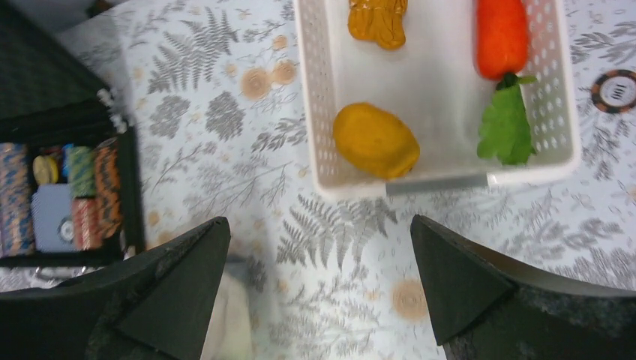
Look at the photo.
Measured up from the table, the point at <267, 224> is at 0 centimeters.
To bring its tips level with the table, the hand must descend 22 centimeters.
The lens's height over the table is 36 centimeters.
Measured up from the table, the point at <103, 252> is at 3 centimeters.
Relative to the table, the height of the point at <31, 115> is 4 centimeters.
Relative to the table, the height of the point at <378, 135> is 6 centimeters.
